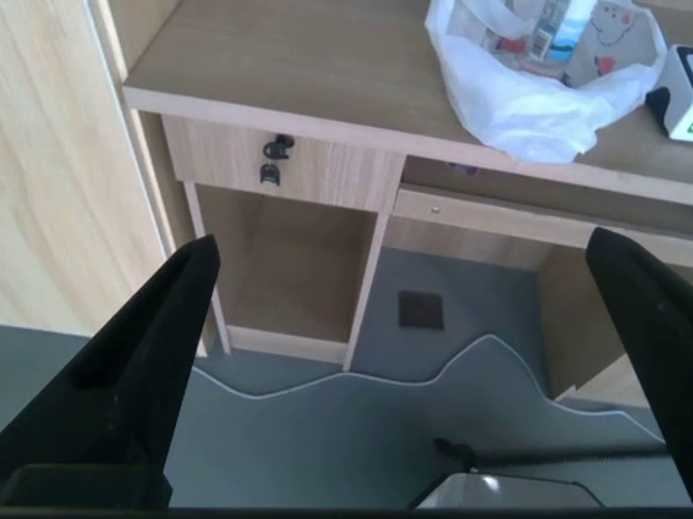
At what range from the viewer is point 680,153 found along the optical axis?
0.579 meters

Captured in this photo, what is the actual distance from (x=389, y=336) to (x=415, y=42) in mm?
697

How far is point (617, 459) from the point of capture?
104.7 centimetres

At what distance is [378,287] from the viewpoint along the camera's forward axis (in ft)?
4.053

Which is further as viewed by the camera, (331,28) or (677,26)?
(677,26)

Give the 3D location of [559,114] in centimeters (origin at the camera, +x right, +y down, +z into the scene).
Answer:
(22.3, -15.2, 50.0)

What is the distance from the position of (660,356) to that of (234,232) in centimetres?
88.3

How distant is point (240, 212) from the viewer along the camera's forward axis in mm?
960

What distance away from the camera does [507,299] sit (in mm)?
1249

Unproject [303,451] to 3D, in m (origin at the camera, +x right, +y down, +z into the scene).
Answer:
(-0.089, 0.397, 0.975)

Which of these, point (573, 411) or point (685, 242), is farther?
point (573, 411)

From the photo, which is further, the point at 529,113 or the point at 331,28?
the point at 331,28

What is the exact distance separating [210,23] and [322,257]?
0.610 meters

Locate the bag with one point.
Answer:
(543,72)

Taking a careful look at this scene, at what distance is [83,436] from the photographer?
0.075 metres

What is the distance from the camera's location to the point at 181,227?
75.5 cm

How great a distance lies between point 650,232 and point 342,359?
659mm

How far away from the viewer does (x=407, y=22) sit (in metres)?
0.679
